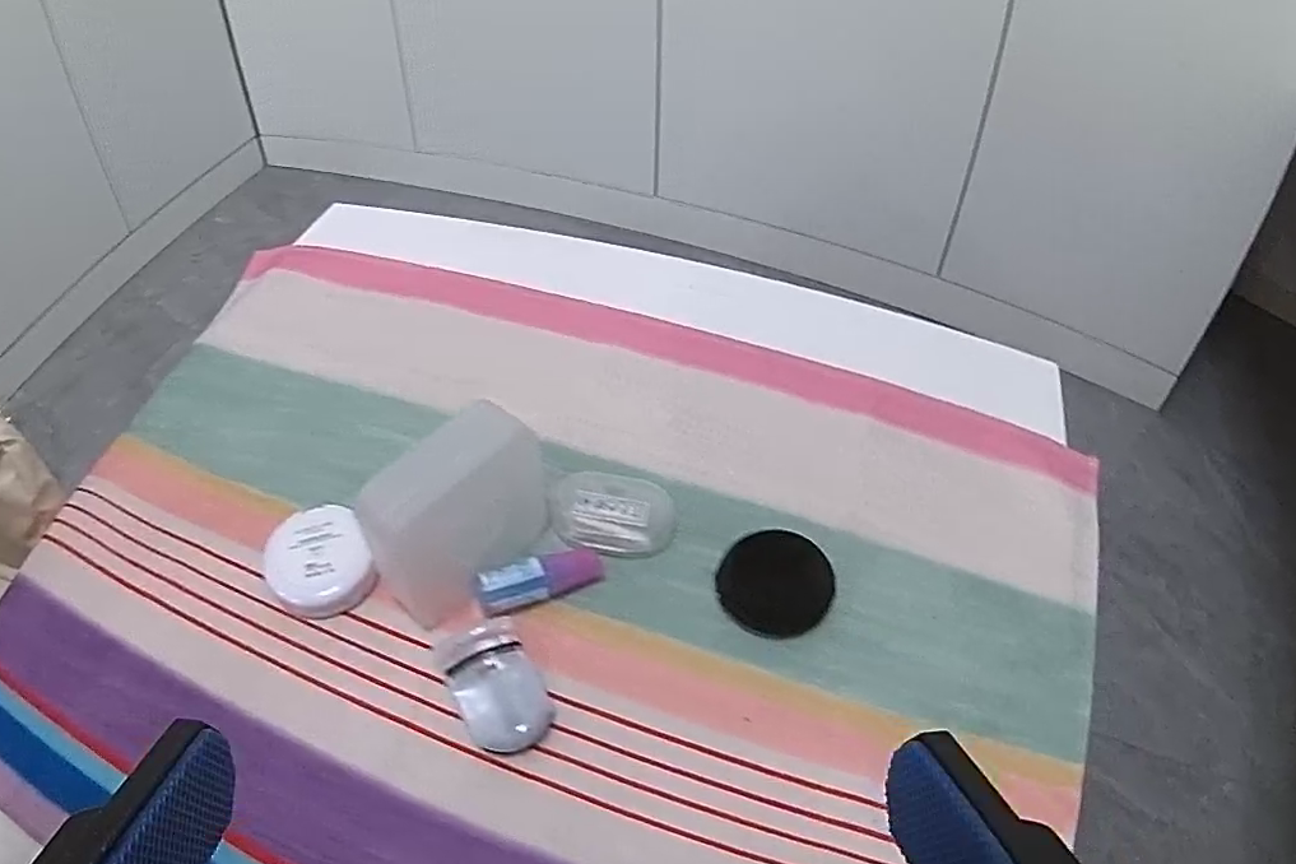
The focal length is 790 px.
Is the black disc too wide to fit between the fingers when they open to 13 centimeters?
1: No
2: Yes
Answer:
1
Would a person carrying the black disc over to the white round lid have to move it toward the right or the left side of the photo?
1: left
2: right
Answer:
1
